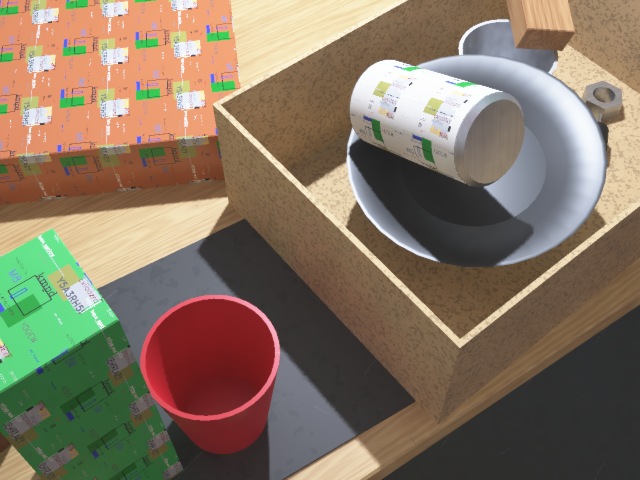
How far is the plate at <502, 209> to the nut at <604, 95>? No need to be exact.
Roughly 222mm
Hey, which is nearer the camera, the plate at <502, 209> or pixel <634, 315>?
The plate at <502, 209>
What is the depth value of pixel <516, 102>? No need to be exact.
Roughly 541mm
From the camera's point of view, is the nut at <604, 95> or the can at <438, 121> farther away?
The nut
